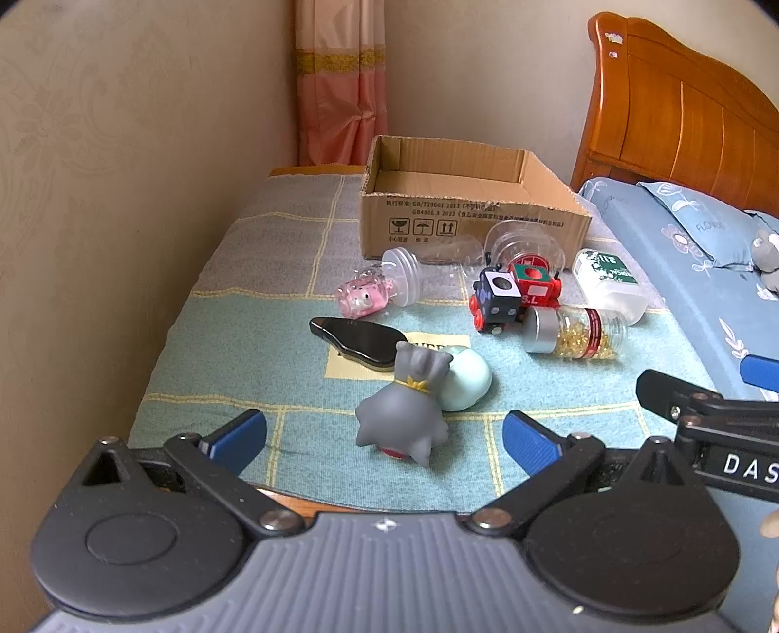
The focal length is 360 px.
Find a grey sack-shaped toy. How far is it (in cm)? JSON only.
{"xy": [401, 418], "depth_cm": 21.0}
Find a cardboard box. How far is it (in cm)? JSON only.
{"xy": [431, 187], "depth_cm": 49.8}
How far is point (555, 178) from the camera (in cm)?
41.1
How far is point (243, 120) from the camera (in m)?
0.538
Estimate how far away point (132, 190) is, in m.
0.299
